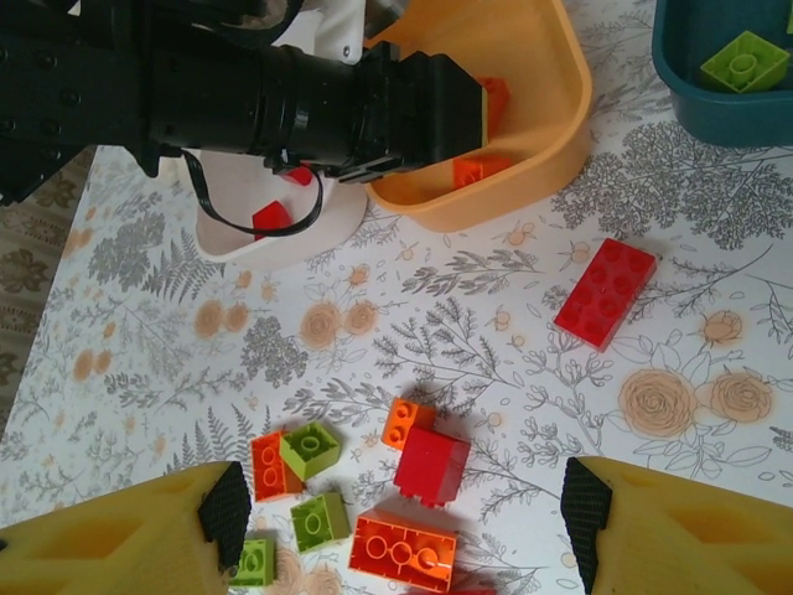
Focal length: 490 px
Prompt: Suppose a grasp at the current spot misses the small green brick at (310, 449). Seen from the camera, which side of the empty grasp is the small green brick at (310, 449) on, left or right?
Response: left

Prompt: With y measured upward from the image's bottom edge, which of the red block at (621, 269) or the orange lego at (405, 414) comes first when sorting by y ascending?
Response: the orange lego

Prompt: In standard image coordinates, where y grows downward, which of the red block at (621, 269) or the orange lego at (405, 414) has the smaller y value?
Response: the red block

Prompt: To push the lime green lego at (320, 521) away from the red block at (621, 269), which side of the lime green lego at (320, 521) does my hand go on, left or right, from the camera's view?
Response: right

Prompt: Would pushing the red block at (621, 269) away from the lime green lego at (320, 521) send it rightward in this image?
Response: yes

